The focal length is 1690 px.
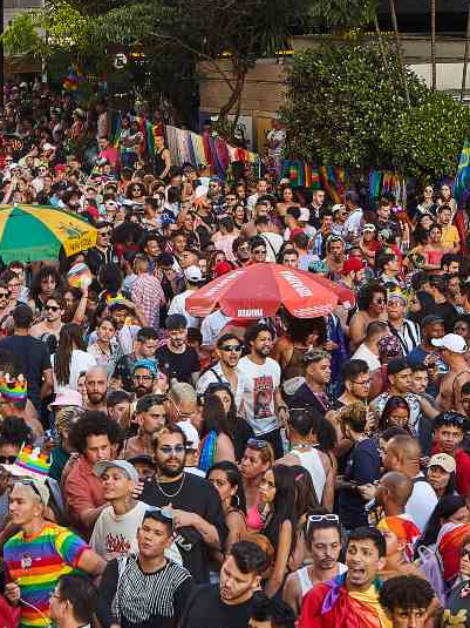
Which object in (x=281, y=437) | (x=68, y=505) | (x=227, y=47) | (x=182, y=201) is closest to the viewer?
(x=68, y=505)

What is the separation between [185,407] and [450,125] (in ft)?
49.8

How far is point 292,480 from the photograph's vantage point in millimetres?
8785

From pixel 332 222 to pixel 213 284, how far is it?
659cm

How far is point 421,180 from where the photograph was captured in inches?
984

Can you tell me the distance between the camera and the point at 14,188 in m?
21.8

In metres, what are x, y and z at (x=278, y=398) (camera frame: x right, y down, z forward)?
(0.29, 0.57, 11.33)

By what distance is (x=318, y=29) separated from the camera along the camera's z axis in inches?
1232

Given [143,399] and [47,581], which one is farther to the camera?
[143,399]

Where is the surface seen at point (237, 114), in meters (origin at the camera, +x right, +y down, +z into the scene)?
(0.04, -3.73, 31.84)

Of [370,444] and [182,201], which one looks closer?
[370,444]

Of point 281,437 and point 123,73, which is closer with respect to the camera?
point 281,437

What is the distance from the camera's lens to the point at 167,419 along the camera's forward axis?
9.82 metres

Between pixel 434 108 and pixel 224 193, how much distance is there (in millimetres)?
4136

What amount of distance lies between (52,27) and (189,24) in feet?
17.4

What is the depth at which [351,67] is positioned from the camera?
26.1 meters

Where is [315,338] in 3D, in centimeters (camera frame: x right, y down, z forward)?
(61, 19, 1273)

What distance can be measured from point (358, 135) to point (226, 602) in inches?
739

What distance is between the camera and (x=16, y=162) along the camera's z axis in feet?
97.6

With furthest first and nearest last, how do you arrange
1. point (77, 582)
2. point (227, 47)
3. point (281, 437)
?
point (227, 47), point (281, 437), point (77, 582)

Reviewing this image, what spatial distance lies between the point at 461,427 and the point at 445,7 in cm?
2722

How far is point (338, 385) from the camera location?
1226 cm

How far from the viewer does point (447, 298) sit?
45.4 ft
